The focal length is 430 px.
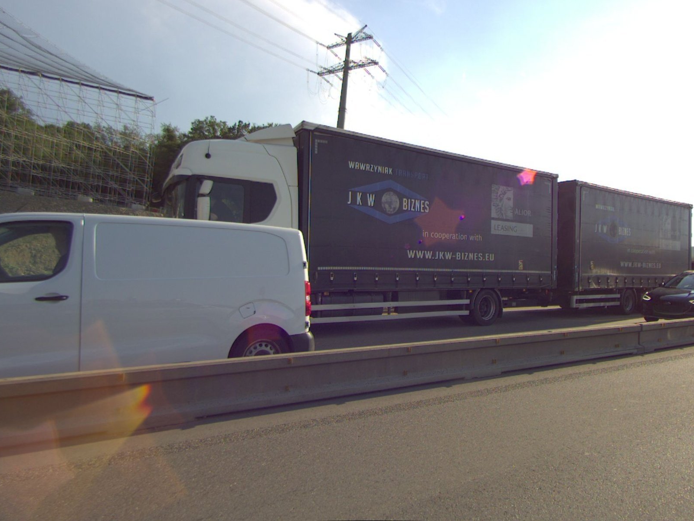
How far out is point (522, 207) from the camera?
36.7 feet

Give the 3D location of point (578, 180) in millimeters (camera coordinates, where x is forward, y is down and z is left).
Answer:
(12446, -2296, -6962)

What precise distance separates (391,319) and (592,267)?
693cm

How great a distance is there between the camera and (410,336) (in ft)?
27.6

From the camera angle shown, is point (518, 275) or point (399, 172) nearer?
point (399, 172)

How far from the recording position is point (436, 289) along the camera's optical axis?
10918mm

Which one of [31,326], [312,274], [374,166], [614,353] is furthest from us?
[374,166]

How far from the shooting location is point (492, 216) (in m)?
10.6

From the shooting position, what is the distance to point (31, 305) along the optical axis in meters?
3.95

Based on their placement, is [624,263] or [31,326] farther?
[624,263]

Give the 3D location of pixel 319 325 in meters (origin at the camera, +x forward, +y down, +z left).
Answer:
(5.32, 0.77, 0.33)

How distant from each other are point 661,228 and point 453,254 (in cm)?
1035

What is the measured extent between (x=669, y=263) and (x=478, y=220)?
10011mm

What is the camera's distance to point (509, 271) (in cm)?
1099

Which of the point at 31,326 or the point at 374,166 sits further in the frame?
the point at 374,166

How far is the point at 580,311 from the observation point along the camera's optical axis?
13.2 m

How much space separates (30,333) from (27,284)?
42 centimetres

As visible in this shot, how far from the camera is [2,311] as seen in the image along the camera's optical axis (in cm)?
386

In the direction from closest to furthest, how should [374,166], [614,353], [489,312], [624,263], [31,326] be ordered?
[31,326] → [614,353] → [374,166] → [489,312] → [624,263]

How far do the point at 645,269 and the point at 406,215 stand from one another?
1056cm

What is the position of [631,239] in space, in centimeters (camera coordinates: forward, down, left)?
(1399, -69, -970)

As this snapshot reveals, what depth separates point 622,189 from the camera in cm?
1355

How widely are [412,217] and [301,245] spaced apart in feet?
15.2
